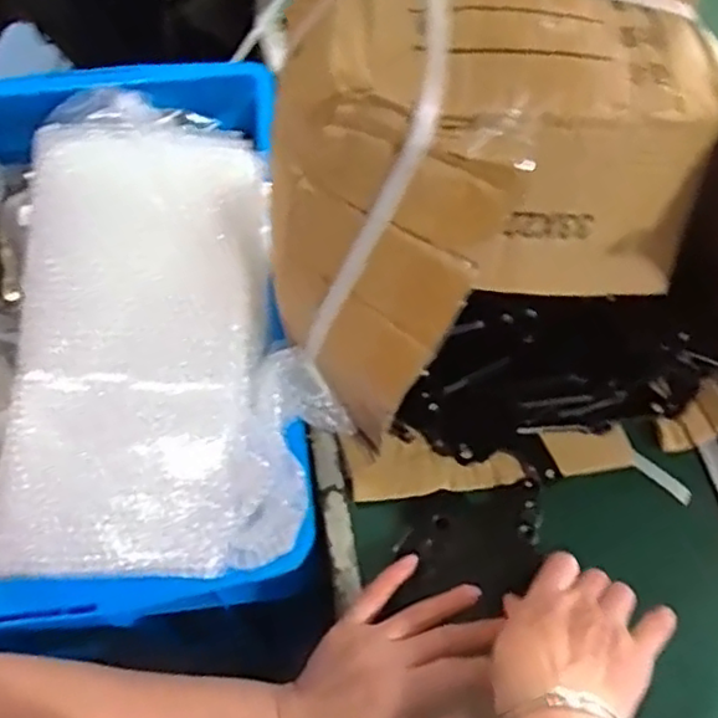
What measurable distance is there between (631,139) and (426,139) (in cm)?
11.4

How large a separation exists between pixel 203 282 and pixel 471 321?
19.0cm

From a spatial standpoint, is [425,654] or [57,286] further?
[57,286]

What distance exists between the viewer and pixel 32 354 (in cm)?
52.7

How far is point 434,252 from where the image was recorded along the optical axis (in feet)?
1.403

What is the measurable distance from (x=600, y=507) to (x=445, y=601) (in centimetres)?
14.1

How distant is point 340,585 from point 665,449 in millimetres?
267

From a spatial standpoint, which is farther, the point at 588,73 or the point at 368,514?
the point at 368,514

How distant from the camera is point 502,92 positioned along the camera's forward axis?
1.273ft

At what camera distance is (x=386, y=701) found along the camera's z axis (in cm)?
45.8

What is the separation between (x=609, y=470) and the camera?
57.3cm

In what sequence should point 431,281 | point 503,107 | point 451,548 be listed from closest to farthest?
point 503,107
point 431,281
point 451,548

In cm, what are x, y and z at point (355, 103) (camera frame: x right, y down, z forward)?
(-0.1, -12.8, 37.6)

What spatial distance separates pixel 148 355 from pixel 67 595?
6.35 inches

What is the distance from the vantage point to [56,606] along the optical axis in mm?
499

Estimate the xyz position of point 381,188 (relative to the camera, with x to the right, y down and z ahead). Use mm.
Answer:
(13, -94, 413)

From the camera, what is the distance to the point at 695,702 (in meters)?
0.485

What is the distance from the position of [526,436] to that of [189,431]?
9.63 inches

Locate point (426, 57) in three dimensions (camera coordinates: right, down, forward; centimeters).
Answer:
(3.4, -15.3, 37.7)

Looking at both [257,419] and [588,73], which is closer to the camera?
[588,73]

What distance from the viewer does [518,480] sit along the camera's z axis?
0.568 meters

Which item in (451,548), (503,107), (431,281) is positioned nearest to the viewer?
(503,107)

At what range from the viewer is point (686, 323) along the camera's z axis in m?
0.502
